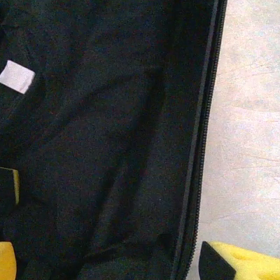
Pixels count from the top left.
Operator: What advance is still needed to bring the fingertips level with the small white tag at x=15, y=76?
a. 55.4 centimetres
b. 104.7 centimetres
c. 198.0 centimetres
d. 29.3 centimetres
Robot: d. 29.3 centimetres
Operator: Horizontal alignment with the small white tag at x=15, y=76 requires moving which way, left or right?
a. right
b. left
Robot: b. left
